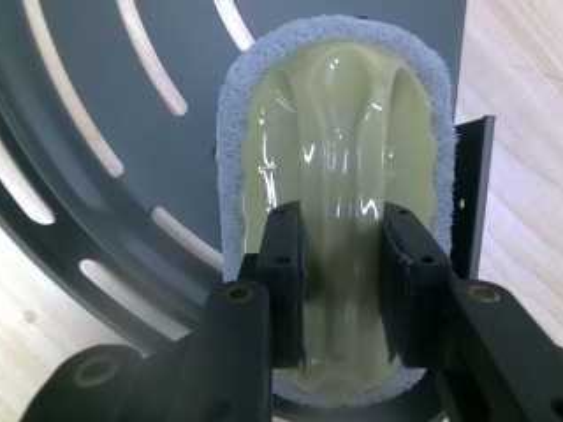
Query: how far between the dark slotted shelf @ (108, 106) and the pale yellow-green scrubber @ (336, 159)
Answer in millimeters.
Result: around 127 millimetres
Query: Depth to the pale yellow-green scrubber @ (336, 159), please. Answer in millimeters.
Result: around 90 millimetres
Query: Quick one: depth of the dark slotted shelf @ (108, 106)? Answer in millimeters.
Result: around 174 millimetres
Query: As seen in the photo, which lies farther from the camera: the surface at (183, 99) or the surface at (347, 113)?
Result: the surface at (183, 99)
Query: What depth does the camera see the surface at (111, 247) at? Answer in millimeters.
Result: around 181 millimetres
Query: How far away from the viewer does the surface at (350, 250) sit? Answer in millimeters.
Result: around 92 millimetres
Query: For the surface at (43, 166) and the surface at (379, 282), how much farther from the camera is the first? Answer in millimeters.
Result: around 86 millimetres
